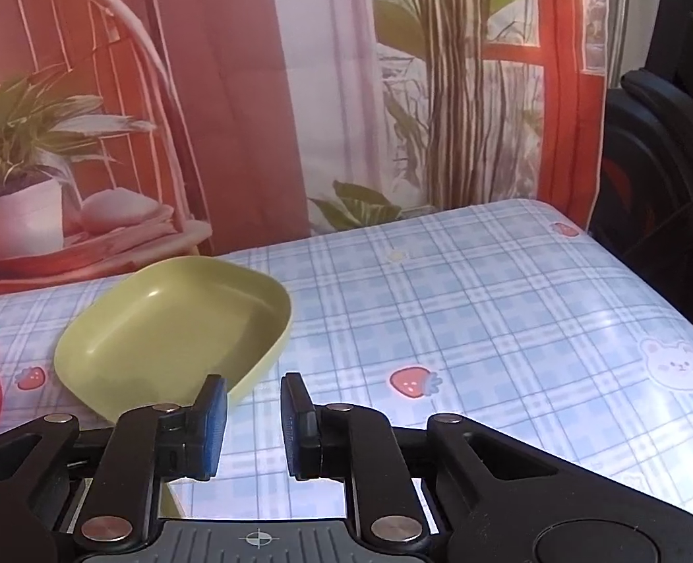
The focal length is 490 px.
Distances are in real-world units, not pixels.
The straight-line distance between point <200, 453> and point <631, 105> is 29 inches.
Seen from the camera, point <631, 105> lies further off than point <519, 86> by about 4 inches.
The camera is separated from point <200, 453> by 3 inches.
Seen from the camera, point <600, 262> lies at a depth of 15 inches.
